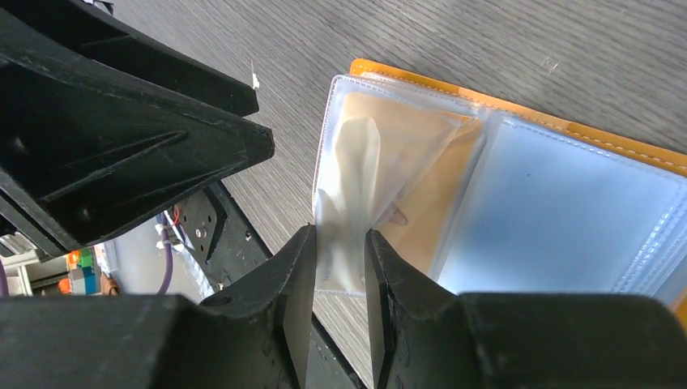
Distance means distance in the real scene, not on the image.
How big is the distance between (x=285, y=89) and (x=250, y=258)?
0.461ft

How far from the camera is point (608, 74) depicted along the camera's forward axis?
0.109 metres

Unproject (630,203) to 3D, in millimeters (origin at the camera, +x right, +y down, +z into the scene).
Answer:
(85, 2, 103)

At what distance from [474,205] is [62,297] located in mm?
129

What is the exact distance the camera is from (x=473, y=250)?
0.140 m

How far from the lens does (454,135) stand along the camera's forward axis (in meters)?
0.135

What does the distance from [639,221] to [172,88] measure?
18.2 cm

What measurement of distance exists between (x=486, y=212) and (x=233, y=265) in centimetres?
23.8

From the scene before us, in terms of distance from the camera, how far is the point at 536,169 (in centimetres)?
11.9

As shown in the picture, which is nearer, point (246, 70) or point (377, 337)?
point (377, 337)

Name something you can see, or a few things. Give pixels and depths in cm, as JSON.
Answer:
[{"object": "light blue panel", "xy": [567, 219], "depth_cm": 11.5}]

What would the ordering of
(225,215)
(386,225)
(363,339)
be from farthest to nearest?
(225,215), (363,339), (386,225)

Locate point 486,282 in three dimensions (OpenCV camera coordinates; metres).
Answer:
(0.056, 0.034, 0.138)

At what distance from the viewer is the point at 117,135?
120mm

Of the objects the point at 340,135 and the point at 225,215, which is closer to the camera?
the point at 340,135

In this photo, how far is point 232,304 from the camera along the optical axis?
71 mm

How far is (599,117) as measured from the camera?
112 millimetres

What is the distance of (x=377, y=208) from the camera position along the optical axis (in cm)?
14.2
